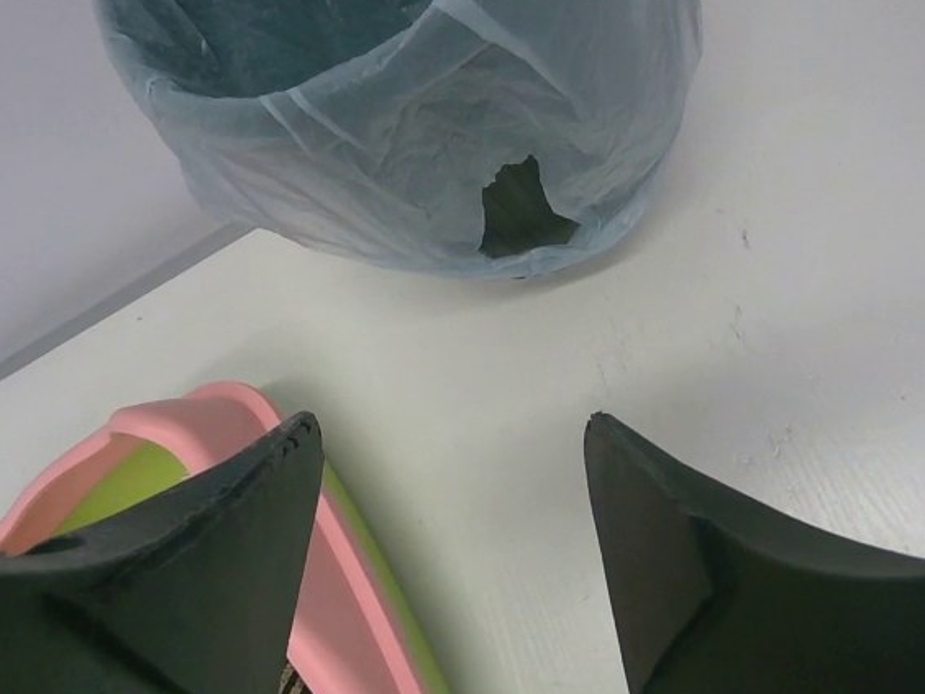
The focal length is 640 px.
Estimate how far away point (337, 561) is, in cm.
38.8
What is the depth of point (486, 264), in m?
0.383
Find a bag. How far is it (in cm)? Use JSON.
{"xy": [427, 112], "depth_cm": 23.9}
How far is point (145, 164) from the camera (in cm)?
50.4
